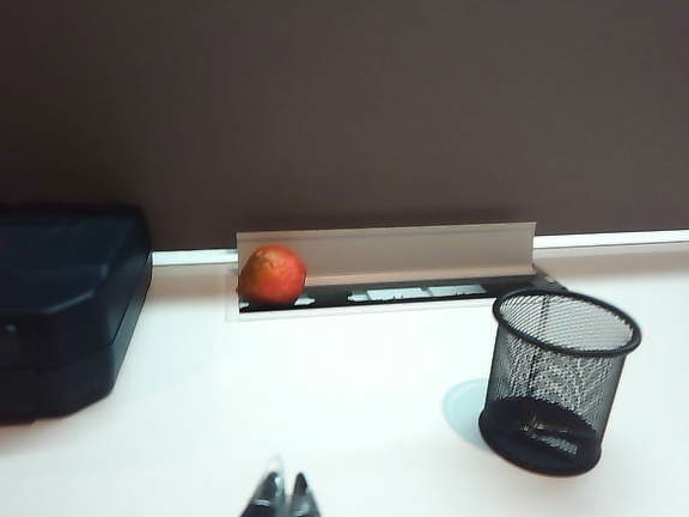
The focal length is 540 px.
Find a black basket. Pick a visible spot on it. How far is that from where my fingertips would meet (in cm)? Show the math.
Where the fingertips would meet: at (283, 495), depth ≈ 9.5 cm
Black basket: at (535, 390), depth ≈ 34.5 cm
Ahead = object depth − fingertip depth = 34.5 − 9.5 = 25.0 cm
Right of the fingertips ≈ 13.5 cm
Down from the fingertips ≈ 3.4 cm
Straight-line distance = √(ahead² + right² + down²) = √(25.0² + 13.5² + 3.4²) = 28.6 cm
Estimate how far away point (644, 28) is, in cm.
62.4
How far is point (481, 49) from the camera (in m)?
0.60
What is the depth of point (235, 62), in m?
0.56
